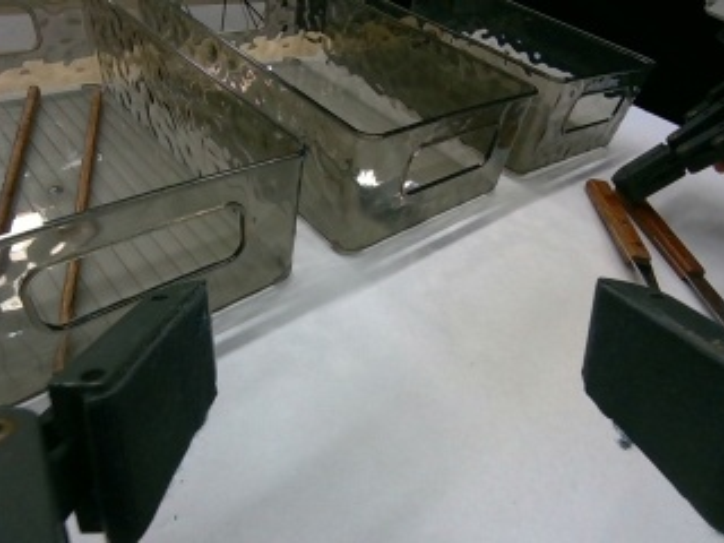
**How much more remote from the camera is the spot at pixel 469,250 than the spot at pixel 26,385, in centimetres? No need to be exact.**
About 12 cm.

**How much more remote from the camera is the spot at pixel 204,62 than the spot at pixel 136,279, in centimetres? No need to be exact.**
About 7 cm.

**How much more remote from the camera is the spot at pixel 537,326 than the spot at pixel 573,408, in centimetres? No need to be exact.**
About 4 cm.

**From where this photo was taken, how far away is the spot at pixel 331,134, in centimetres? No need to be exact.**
About 24 cm.

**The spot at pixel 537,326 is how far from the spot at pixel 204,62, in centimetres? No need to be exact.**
About 26 cm.

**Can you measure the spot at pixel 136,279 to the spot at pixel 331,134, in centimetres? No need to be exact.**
About 12 cm.

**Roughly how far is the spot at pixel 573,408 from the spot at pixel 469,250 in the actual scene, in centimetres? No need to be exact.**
About 11 cm.

